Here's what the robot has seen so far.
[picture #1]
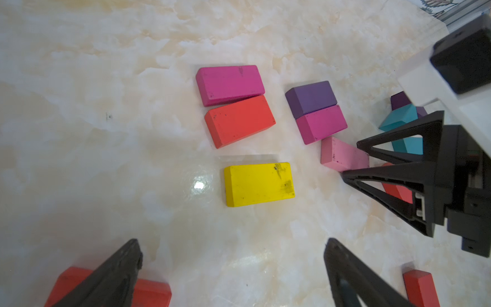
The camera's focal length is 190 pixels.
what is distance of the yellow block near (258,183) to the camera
157 millimetres
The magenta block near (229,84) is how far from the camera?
165 millimetres
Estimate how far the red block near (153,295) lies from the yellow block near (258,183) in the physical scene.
96 millimetres
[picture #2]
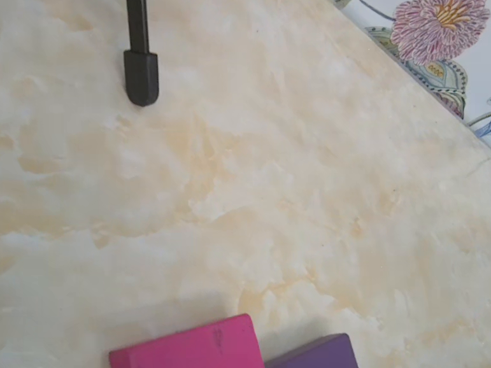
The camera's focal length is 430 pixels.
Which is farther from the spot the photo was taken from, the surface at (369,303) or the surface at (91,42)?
the surface at (369,303)
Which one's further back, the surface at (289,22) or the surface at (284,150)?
the surface at (289,22)
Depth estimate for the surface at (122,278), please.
159 millimetres
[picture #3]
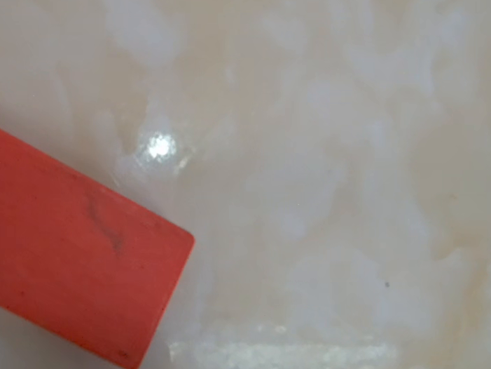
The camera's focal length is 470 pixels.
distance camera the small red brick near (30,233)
86 millimetres
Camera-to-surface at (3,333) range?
96 millimetres
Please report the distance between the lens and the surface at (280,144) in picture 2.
260 millimetres
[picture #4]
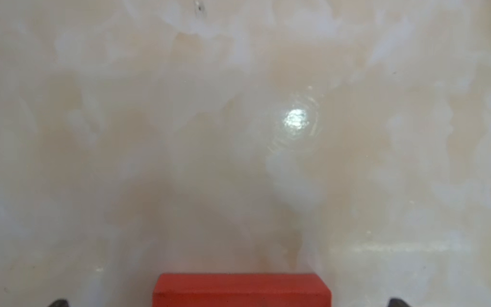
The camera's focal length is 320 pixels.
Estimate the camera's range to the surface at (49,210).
115 millimetres
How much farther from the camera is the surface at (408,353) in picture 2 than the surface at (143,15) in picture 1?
117 millimetres
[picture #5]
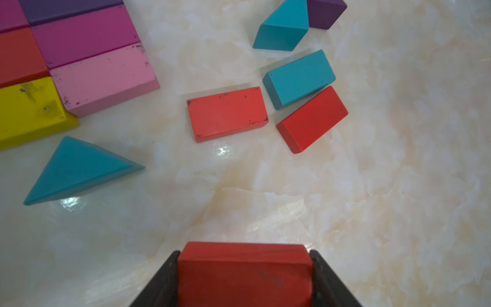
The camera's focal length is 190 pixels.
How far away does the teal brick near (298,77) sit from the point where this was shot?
166 millimetres
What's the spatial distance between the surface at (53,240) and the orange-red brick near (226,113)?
142 millimetres
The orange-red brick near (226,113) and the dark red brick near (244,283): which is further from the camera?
the orange-red brick
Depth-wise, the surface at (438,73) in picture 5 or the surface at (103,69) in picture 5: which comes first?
the surface at (103,69) in picture 5
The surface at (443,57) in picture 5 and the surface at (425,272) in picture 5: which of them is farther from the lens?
the surface at (443,57) in picture 5
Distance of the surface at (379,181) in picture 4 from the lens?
127 millimetres
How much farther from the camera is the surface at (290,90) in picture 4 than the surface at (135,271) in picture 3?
28 millimetres
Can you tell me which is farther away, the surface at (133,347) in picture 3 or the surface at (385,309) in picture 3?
the surface at (385,309) in picture 3
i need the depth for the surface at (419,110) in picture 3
141 millimetres
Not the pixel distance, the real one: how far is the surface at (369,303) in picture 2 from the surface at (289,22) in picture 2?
186 millimetres
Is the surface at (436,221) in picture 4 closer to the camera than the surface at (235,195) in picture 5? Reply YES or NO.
YES
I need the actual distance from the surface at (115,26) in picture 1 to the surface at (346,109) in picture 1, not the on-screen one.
268 millimetres
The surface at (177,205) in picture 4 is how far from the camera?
120 millimetres
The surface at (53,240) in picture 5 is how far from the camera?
129 millimetres
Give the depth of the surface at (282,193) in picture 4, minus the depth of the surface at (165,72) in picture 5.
-33 millimetres
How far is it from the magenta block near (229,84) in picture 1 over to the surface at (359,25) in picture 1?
304 millimetres
